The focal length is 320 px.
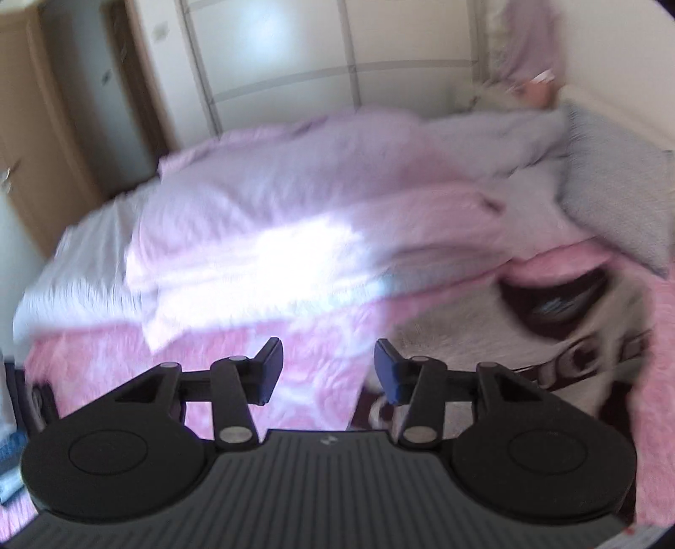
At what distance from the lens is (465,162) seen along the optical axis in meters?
0.772

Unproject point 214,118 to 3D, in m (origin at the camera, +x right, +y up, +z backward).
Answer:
(-0.649, 0.862, -1.579)

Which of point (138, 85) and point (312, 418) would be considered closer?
point (312, 418)

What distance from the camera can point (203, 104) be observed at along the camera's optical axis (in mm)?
1507

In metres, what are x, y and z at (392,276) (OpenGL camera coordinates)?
(0.113, -0.012, -0.547)

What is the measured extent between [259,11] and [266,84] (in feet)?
1.452

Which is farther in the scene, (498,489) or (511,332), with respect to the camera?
(511,332)

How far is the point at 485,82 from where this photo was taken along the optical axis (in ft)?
4.651

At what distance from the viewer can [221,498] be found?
0.135 feet

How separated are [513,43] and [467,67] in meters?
0.405

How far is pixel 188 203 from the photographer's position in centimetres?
50.9

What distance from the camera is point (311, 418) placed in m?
0.475

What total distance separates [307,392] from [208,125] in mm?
1637

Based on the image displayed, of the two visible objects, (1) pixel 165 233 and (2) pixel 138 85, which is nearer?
(1) pixel 165 233

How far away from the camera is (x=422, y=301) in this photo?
0.580 m

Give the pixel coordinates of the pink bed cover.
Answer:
(321, 359)

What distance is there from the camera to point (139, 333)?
0.654 metres

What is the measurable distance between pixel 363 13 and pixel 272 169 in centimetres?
139.8
